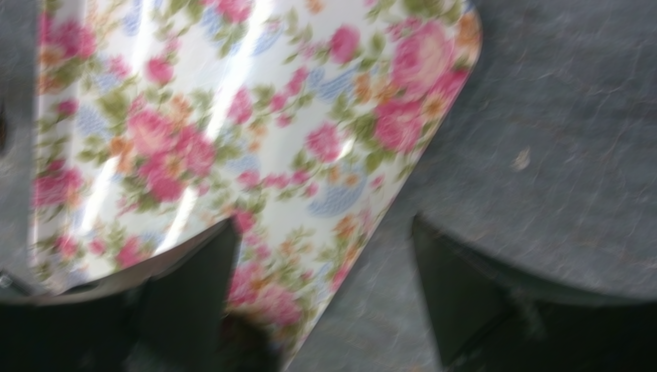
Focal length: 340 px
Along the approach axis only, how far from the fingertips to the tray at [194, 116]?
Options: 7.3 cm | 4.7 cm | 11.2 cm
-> 7.3 cm
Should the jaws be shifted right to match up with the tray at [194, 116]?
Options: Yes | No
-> No
